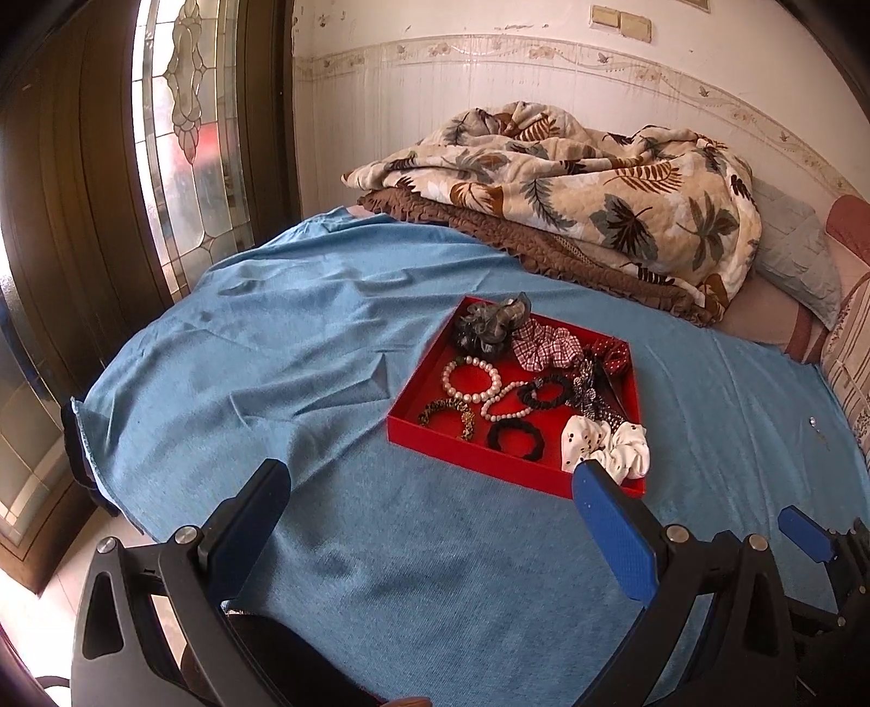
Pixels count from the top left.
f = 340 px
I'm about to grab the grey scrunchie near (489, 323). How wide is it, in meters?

Around 0.09 meters

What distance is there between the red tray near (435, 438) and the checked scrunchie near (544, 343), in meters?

Around 0.18 meters

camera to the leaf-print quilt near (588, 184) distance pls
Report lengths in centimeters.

Around 52 centimeters

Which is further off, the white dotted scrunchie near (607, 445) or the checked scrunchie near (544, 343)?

The checked scrunchie

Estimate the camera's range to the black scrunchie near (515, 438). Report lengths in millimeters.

Around 305 millimeters

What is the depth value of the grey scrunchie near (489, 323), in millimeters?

Around 350 millimeters

